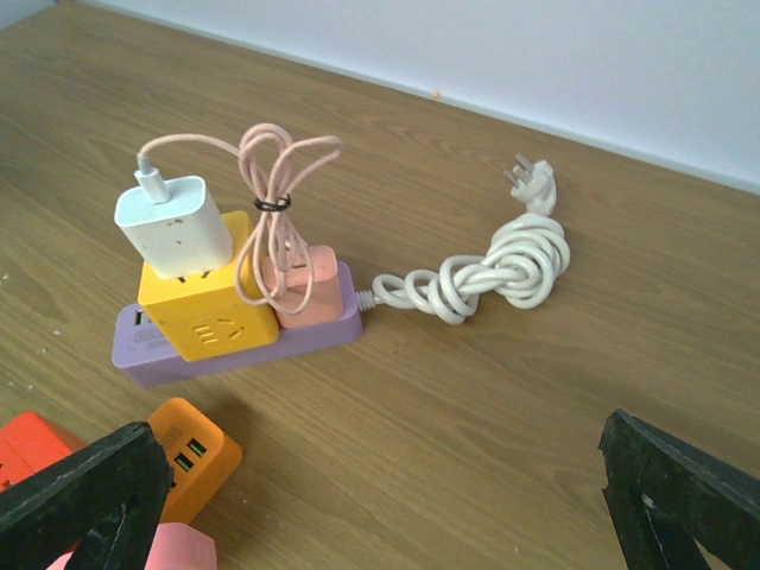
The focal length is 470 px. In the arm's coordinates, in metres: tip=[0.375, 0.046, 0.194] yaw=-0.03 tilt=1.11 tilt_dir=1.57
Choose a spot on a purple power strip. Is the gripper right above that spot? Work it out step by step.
Purple power strip: at (144, 355)
Where the gripper would land: (401, 562)
Gap right in the picture ≈ -0.157 m
Gap up in the picture ≈ 0.109 m
Picture right, in the arm's axes = (cos(yaw), sin(yaw)) = (cos(-0.03), sin(-0.03)) = (1.000, -0.030)
Picture up, in the arm's axes = (-sin(yaw), cos(yaw)) = (0.030, 1.000)
Move = gap right · picture right + gap up · picture up = -0.157 · (1.000, -0.030) + 0.109 · (0.030, 1.000) = (-0.154, 0.114) m
Target = tip + move = (0.375, 0.046) + (-0.154, 0.114) = (0.221, 0.160) m
Length of the move = √((-0.154)² + 0.114²) = 0.192 m
Lined up (within 0.02 m)? 0.192 ≥ 0.02, so no
